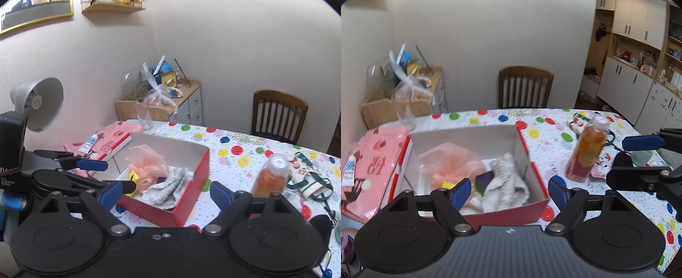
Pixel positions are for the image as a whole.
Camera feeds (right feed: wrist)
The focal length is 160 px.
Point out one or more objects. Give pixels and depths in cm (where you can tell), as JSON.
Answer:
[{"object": "pink bag", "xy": [375, 167], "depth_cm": 34.7}, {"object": "peach mesh bath pouf", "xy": [447, 162]}, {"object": "crumpled grey-white cloth", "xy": [507, 183], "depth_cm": 29.4}, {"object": "red box", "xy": [507, 216], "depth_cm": 24.4}, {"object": "orange bottle", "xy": [588, 152], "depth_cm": 34.0}, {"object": "small white tube", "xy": [350, 171]}]

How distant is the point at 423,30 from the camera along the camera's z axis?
2.569 ft

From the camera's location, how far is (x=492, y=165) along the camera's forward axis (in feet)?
1.08

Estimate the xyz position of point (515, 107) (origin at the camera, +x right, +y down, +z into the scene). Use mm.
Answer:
(49, -307, 1377)

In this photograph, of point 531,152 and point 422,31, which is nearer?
point 531,152

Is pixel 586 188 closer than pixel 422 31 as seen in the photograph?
Yes

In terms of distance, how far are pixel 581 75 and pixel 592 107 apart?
1415 millimetres

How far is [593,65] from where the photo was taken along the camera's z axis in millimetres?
2762

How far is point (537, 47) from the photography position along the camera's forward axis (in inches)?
43.54

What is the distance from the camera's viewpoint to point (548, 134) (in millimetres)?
560

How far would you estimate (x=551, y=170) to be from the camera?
0.43 metres

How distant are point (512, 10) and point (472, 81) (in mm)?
639

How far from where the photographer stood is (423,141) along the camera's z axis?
357 millimetres

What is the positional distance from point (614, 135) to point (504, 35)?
984 millimetres

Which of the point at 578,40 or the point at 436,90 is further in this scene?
the point at 578,40

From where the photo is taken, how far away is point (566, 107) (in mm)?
1578

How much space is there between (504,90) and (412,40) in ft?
2.80

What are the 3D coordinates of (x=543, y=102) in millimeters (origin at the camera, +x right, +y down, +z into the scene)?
(301, -353, 1350)
